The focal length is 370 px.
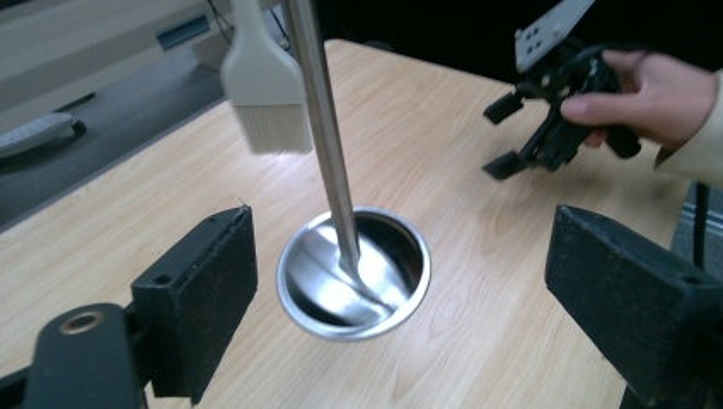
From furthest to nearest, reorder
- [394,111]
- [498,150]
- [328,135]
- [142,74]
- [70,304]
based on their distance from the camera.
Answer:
[142,74] > [394,111] > [498,150] > [70,304] > [328,135]

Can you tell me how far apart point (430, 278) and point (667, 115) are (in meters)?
0.23

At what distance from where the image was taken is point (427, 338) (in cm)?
30.0

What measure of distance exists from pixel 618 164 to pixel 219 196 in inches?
18.18

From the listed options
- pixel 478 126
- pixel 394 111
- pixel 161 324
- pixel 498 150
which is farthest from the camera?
pixel 394 111

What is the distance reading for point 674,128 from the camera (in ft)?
0.96

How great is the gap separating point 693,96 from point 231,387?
42.4cm

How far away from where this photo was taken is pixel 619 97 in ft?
0.97

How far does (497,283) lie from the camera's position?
32.8 cm

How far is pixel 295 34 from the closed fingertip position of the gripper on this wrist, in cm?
12.9

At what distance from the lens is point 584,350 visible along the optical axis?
281mm

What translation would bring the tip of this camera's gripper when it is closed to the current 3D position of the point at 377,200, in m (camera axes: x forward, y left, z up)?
(0.298, -0.009, 0.011)

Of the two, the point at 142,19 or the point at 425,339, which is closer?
the point at 425,339

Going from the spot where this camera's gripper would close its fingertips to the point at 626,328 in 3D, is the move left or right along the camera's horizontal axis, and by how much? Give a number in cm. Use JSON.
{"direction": "right", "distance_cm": 4.1}

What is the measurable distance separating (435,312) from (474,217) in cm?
11.7

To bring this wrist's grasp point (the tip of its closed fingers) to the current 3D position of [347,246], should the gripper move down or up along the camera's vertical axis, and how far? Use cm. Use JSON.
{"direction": "down", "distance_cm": 3.0}

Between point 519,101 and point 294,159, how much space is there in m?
0.28

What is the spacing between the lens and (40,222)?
43.5 cm

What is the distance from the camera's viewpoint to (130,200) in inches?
17.64

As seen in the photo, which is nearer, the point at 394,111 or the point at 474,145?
the point at 474,145

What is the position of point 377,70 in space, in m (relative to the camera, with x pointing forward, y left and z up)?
(0.618, -0.030, 0.223)

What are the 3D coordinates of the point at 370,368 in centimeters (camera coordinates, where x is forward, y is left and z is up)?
(28.7, -0.9, -12.9)

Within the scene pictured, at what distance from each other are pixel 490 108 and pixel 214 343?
0.41 metres

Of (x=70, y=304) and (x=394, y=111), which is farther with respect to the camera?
(x=394, y=111)

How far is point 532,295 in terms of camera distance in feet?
1.04

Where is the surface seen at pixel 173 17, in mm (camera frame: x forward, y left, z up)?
(1347, 687, 685)

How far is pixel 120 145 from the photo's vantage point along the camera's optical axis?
61.28 inches
